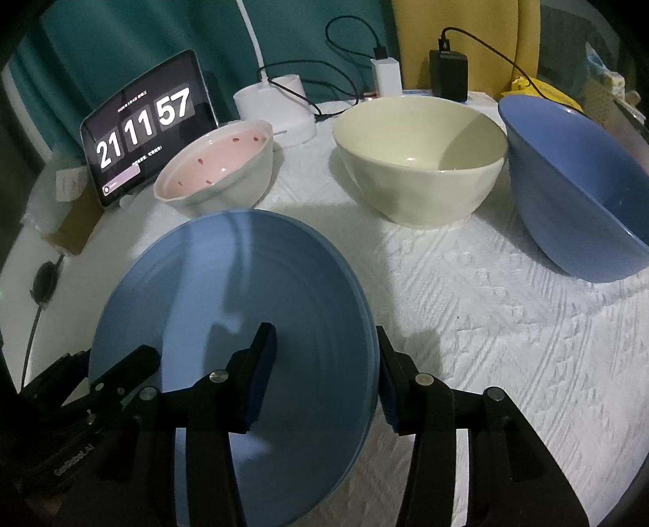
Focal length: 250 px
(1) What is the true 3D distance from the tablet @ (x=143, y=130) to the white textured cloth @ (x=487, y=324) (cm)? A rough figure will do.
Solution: 45 cm
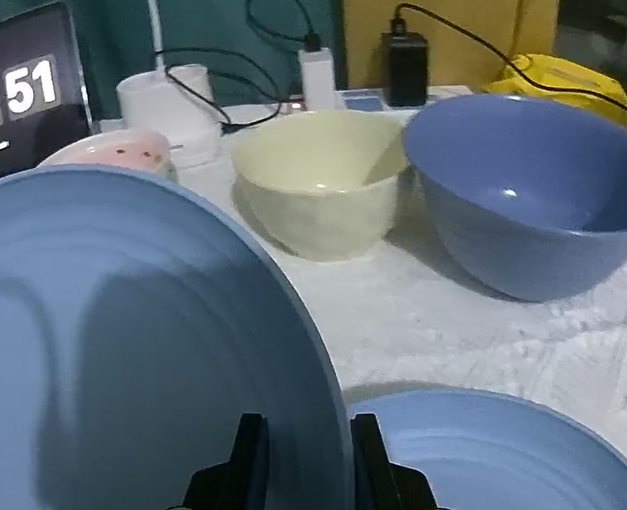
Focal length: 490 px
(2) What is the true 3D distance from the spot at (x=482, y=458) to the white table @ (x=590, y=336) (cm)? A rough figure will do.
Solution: 12 cm
